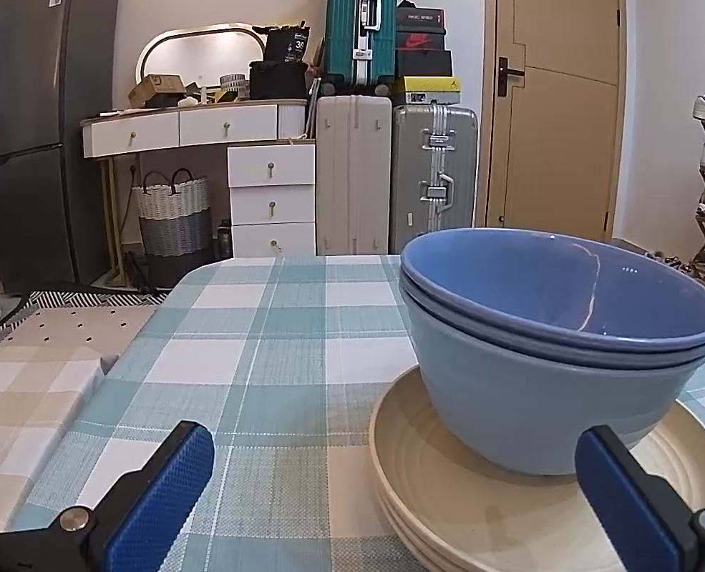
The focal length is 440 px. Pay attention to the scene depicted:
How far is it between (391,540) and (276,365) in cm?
22.0

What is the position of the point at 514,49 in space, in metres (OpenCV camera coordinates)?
(1.050, -1.604, 2.504)

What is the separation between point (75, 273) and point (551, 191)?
3069mm

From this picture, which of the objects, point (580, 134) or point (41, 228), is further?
point (580, 134)

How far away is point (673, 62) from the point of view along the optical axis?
2.202 meters

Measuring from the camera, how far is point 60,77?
170.8 cm

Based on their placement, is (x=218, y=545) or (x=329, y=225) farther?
(x=329, y=225)

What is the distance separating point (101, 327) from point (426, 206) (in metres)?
1.653

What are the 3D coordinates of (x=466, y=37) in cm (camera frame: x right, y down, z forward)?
(69.8, -161.7, 245.4)

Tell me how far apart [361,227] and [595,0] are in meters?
2.570

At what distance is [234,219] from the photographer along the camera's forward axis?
209.8cm

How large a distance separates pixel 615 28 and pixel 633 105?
0.635 meters

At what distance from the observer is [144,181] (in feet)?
7.250

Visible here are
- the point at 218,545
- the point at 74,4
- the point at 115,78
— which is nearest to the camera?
the point at 218,545

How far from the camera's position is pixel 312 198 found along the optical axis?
2.123 metres

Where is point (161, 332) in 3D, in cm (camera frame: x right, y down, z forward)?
(-22.0, 5.1, 47.0)

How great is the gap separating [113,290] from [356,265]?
1876 millimetres

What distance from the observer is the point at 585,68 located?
2.578 meters

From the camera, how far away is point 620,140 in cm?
276.9

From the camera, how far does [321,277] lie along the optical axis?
666 mm

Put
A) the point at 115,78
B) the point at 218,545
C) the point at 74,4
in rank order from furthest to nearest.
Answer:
the point at 115,78
the point at 74,4
the point at 218,545

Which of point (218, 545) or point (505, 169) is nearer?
point (218, 545)

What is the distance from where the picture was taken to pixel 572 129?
106.69 inches
